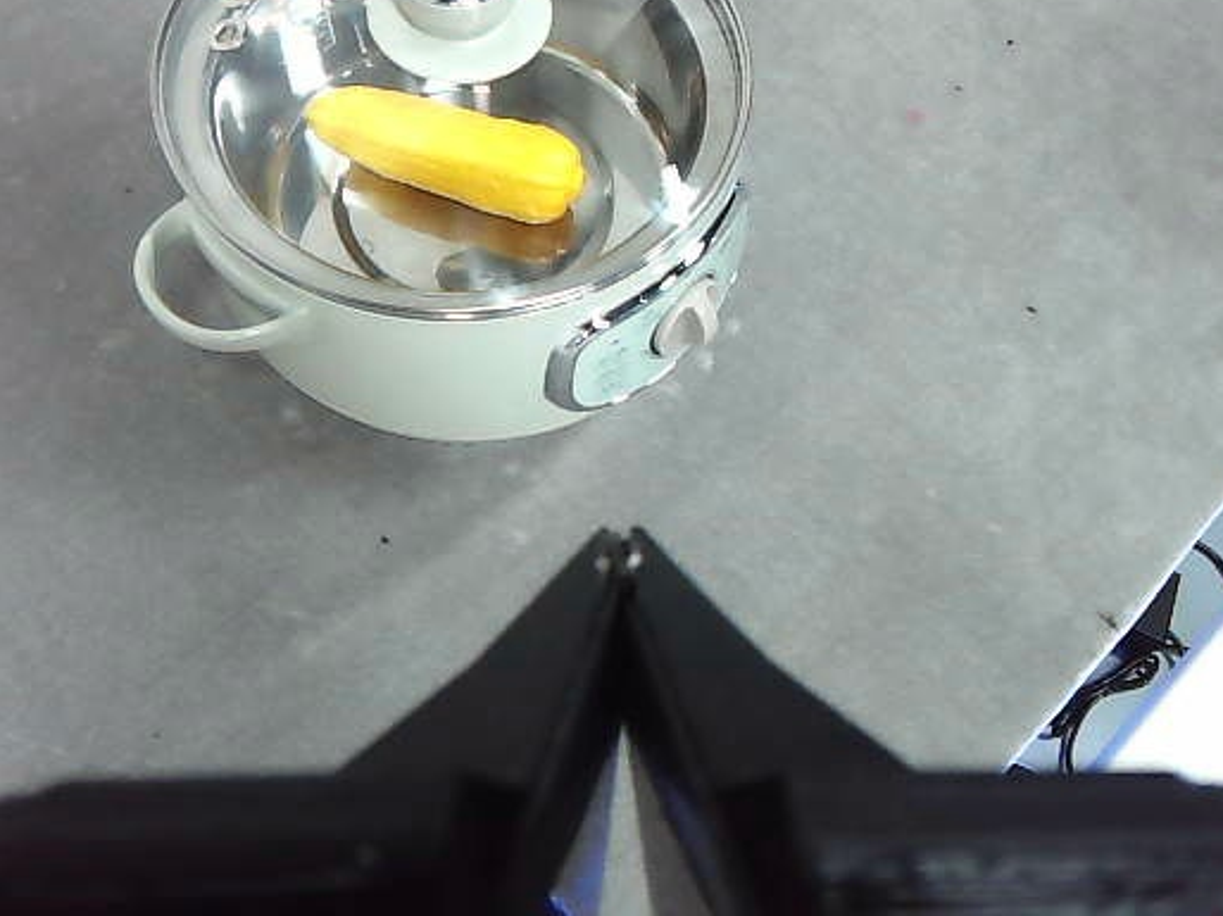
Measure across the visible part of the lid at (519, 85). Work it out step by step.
Physical size ~ 24.1 cm
Opposite edges: (153, 85), (748, 85)
Size in the image = 748 - 153 = 595 px
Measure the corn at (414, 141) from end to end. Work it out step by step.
Physical size ~ 12.9 cm
Opposite edges: (305, 112), (581, 186)
Size in the image = sqrt((581 - 305)**2 + (186 - 112)**2) = 286 px
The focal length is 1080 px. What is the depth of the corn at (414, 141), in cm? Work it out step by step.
Distance from the camera = focal length * physical size / size in the image = 1080 * 12.9 / 286 = 48.7 cm
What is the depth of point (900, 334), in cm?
55.5
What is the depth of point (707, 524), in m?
0.504
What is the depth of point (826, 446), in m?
0.525
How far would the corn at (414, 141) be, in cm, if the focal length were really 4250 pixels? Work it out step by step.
Distance from the camera = focal length * physical size / size in the image = 4250 * 12.9 / 286 = 191.7 cm
